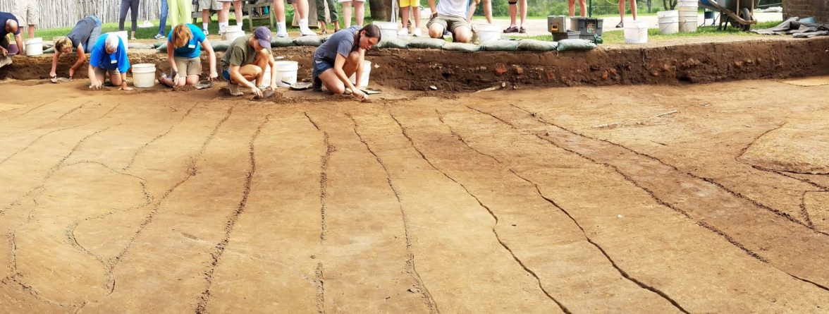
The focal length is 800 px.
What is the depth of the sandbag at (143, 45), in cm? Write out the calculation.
Edge pixels: (128, 45), (154, 45)
True size ≈ 35.0 cm
Size in pixels = 154 - 128 = 26 px
Depth = focal length × true size / size in pixels = 800 × 35.0 / 26 = 1076.9 cm
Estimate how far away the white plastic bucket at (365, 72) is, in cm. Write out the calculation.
Edge pixels: (371, 61), (352, 82)
True size ≈ 31.8 cm
Size in pixels = √((371 - 352)² + (82 - 61)²) = 28 px
Depth = focal length × true size / size in pixels = 800 × 31.8 / 28 = 908.6 cm
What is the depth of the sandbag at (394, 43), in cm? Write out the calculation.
Edge pixels: (377, 45), (408, 46)
True size ≈ 37.2 cm
Size in pixels = √((408 - 377)² + (46 - 45)²) = 31 px
Depth = focal length × true size / size in pixels = 800 × 37.2 / 31 = 960.0 cm
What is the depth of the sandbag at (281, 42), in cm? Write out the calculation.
Edge pixels: (271, 43), (295, 43)
True size ≈ 30.0 cm
Size in pixels = 295 - 271 = 24 px
Depth = focal length × true size / size in pixels = 800 × 30.0 / 24 = 1000.0 cm
